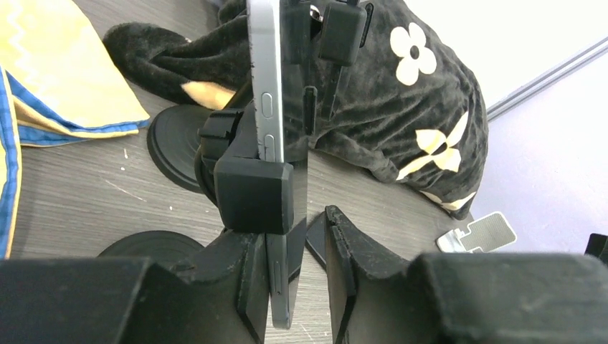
<question>Lateral offset, tool tip to the phone seen at (279, 17) in cm?</question>
<answer>left 0.3</answer>
